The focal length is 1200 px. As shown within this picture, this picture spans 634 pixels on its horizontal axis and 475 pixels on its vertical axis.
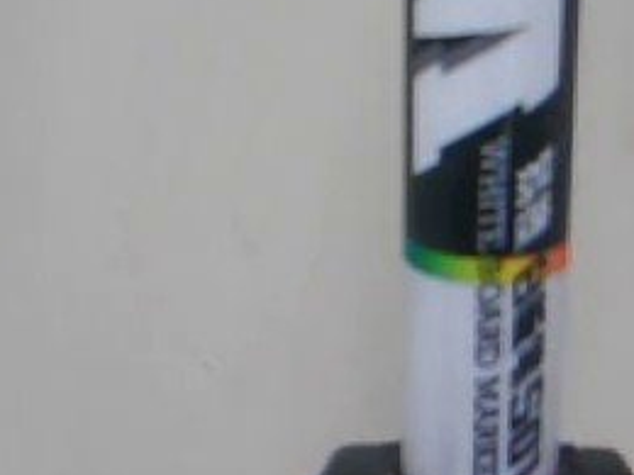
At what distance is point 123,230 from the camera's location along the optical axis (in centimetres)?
21.4

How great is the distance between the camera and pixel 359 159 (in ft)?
0.585

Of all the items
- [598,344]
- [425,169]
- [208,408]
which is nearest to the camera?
[425,169]

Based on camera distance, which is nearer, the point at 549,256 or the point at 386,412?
the point at 549,256

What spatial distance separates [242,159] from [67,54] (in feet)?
0.126

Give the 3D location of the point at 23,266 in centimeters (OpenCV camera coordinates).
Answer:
(-5.4, 0.5, 23.2)

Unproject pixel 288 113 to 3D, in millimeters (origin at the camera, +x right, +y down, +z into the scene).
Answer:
(-4, -19, 184)

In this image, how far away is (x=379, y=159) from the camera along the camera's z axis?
0.578 feet

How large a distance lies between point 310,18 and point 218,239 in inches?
1.71

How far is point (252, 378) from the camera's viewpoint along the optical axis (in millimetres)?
205

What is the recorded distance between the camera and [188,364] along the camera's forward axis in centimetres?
21.4

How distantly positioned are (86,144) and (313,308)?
5.1 centimetres

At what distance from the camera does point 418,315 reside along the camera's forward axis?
94 millimetres

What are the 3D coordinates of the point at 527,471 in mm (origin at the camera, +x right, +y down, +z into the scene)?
(17, 19, 97)

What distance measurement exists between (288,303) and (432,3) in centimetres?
11.5

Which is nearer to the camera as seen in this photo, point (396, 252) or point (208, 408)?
point (396, 252)

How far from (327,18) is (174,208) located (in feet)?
0.156

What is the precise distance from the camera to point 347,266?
186 mm

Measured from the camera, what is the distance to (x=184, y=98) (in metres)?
0.196

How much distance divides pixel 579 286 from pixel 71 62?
0.096 m

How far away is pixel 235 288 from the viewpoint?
0.201 meters

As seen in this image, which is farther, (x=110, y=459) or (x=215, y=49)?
(x=110, y=459)

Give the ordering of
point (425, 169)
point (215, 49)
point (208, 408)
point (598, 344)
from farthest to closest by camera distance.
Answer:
1. point (208, 408)
2. point (215, 49)
3. point (598, 344)
4. point (425, 169)
